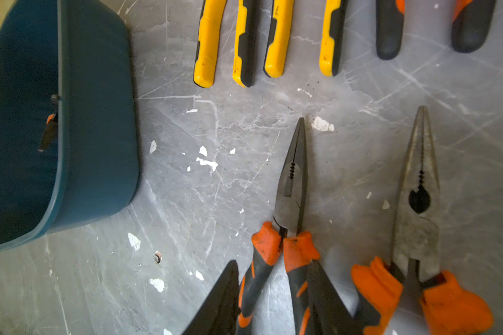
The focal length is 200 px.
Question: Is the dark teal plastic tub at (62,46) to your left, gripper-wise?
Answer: Yes.

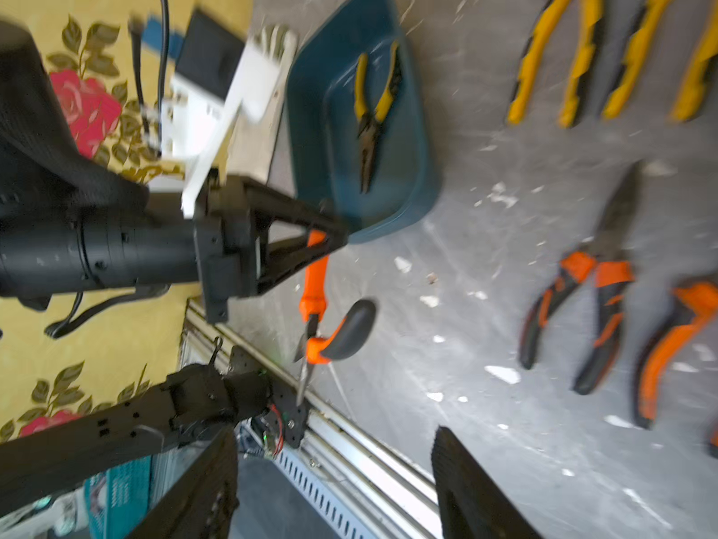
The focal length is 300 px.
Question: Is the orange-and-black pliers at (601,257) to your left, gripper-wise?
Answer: No.

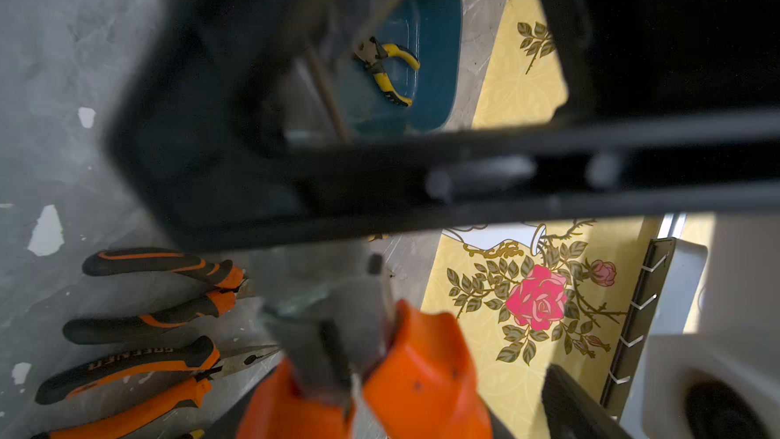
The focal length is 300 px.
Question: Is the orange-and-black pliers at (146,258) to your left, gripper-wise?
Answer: Yes.

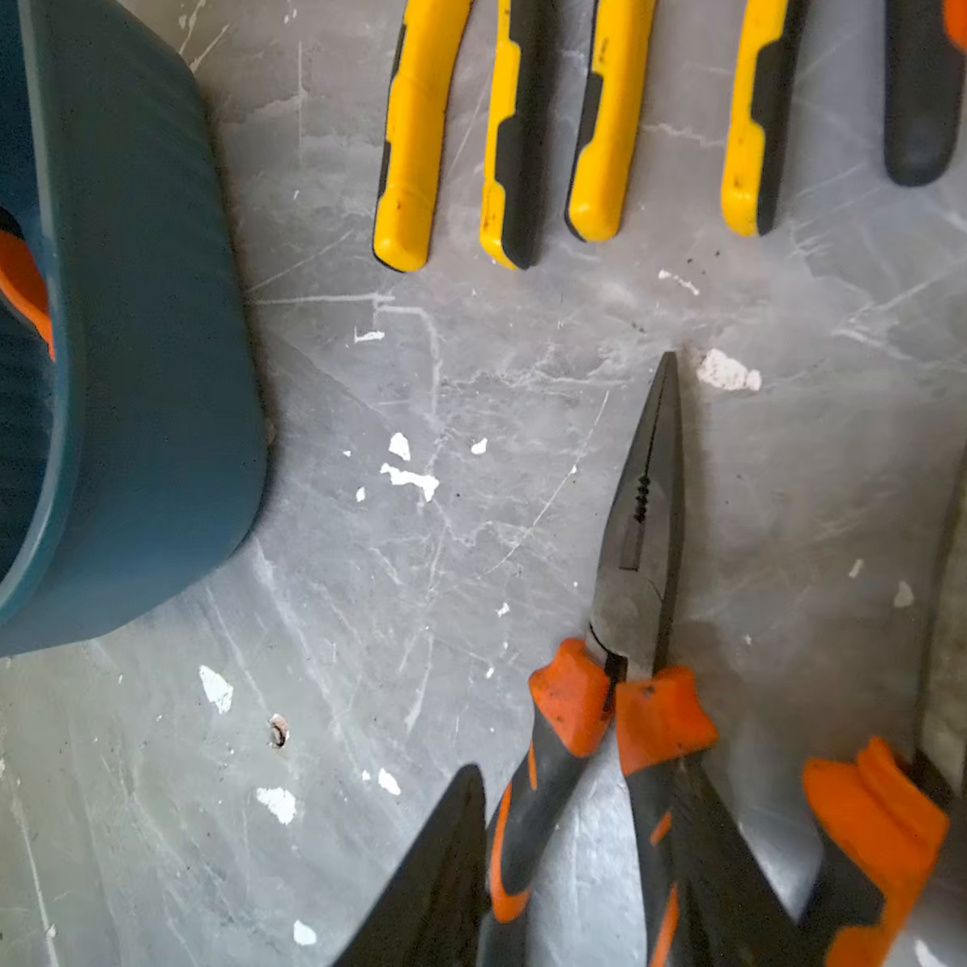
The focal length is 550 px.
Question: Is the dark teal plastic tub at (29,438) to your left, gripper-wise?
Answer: Yes.

